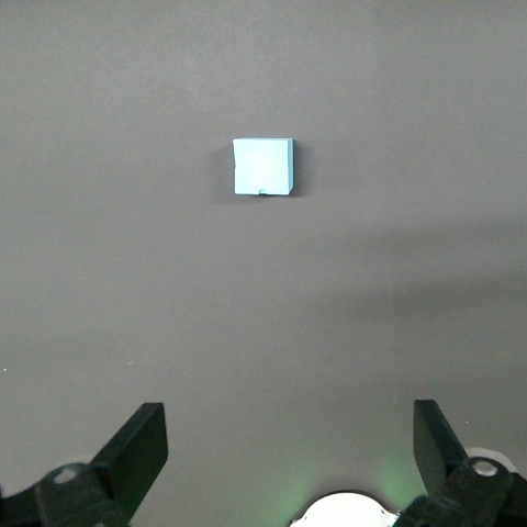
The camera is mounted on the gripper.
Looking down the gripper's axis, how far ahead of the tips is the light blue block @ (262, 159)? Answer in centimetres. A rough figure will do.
approximately 33 centimetres
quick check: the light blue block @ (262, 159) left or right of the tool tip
left
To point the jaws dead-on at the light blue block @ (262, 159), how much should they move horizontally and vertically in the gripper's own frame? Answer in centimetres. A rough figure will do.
left by 5 centimetres, up by 16 centimetres
